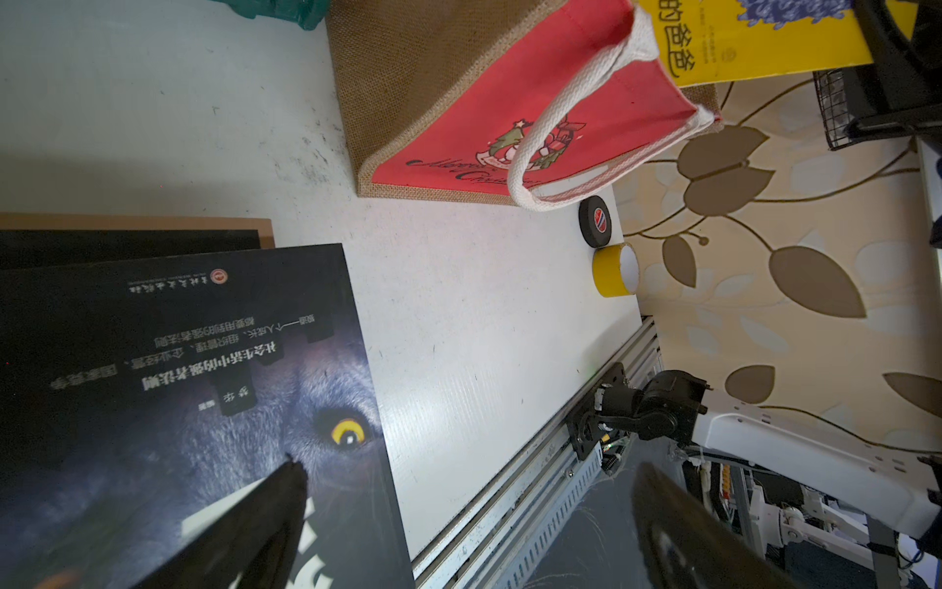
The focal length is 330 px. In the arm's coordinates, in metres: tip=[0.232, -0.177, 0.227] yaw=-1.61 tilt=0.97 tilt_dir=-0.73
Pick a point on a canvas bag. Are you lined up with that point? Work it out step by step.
Canvas bag: pixel (505, 101)
Where the gripper would land, going straight down: (330, 431)
Gap right in the picture ≈ 0.082 m
Gap up in the picture ≈ 0.202 m
Picture right, in the arm's axes = (cos(yaw), sin(yaw)) = (cos(-1.61), sin(-1.61)) = (-0.039, -0.999)
Picture up, in the arm's axes = (-sin(yaw), cos(yaw)) = (0.999, -0.039)
Move = gap right · picture right + gap up · picture up = 0.082 · (-0.039, -0.999) + 0.202 · (0.999, -0.039) = (0.199, -0.090) m
New position = tip + move = (0.232, -0.177) + (0.199, -0.090) = (0.431, -0.267) m
Distance to move = √(0.199² + (-0.090)²) = 0.218 m
Lined up (within 0.02 m)? 0.218 ≥ 0.02, so no
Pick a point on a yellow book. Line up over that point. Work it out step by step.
Yellow book: pixel (721, 40)
Where the gripper would land, going straight down: (330, 431)
Gap right in the picture ≈ 0.205 m
Gap up in the picture ≈ 0.255 m
Picture right, in the arm's axes = (cos(yaw), sin(yaw)) = (cos(-1.61), sin(-1.61)) = (-0.039, -0.999)
Picture up, in the arm's axes = (-sin(yaw), cos(yaw)) = (0.999, -0.039)
Move = gap right · picture right + gap up · picture up = 0.205 · (-0.039, -0.999) + 0.255 · (0.999, -0.039) = (0.247, -0.215) m
New position = tip + move = (0.232, -0.177) + (0.247, -0.215) = (0.479, -0.392) m
Distance to move = √(0.247² + (-0.215)²) = 0.327 m
Already lined up (within 0.02 m)? 0.327 ≥ 0.02, so no
